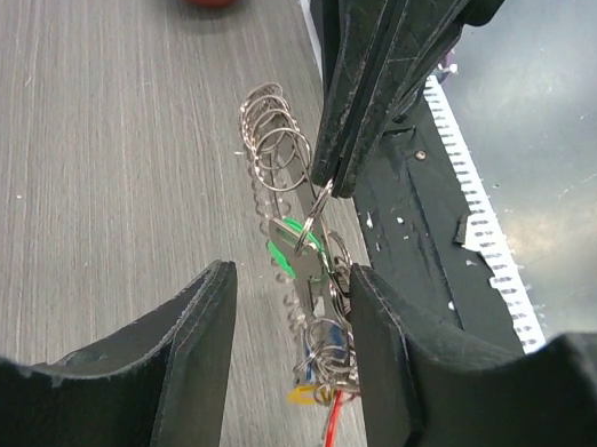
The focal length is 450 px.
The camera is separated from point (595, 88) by 49.7 cm.
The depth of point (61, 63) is 45.4 cm.
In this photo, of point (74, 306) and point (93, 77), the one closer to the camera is point (74, 306).
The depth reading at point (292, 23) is 50.5 cm.
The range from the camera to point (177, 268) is 37.0 cm.
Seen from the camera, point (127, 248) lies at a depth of 37.4 cm.
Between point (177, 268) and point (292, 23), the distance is 31.0 cm.
